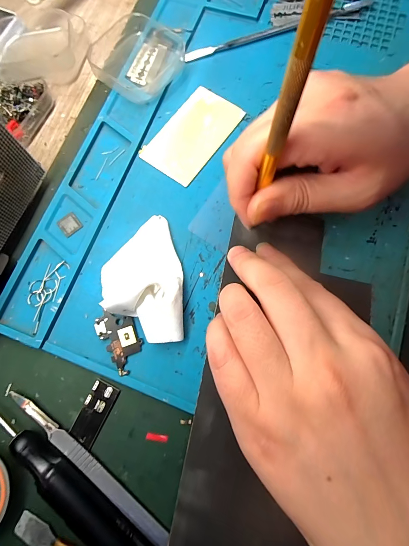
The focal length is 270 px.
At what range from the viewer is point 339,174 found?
0.14m

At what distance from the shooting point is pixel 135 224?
0.19 meters

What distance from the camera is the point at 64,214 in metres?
0.18

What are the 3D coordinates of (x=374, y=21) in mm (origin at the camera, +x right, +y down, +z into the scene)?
(143, -214, 234)

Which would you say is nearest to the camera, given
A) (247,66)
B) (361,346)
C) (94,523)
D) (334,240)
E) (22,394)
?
(361,346)

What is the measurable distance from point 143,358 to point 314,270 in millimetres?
126

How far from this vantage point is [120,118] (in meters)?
0.20

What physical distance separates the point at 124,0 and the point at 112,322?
29.4 centimetres

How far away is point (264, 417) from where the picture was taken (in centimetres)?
11.7

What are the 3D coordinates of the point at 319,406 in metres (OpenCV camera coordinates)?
(0.044, 0.051, 0.110)

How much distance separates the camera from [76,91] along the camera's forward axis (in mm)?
218

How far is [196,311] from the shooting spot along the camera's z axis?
0.582ft

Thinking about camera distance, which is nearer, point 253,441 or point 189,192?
point 253,441

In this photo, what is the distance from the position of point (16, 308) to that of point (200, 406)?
133mm

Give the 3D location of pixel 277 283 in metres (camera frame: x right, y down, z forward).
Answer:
(0.035, 0.005, 0.134)

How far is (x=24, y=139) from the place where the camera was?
0.20 metres

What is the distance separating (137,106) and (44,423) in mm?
228

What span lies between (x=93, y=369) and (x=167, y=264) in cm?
7.9

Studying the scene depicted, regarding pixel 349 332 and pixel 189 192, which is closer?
pixel 349 332

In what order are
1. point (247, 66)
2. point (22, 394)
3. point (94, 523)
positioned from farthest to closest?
1. point (247, 66)
2. point (22, 394)
3. point (94, 523)

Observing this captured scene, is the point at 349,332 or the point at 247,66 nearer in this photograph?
the point at 349,332

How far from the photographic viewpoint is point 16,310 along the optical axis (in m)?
0.17

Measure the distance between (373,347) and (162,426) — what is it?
0.12 meters
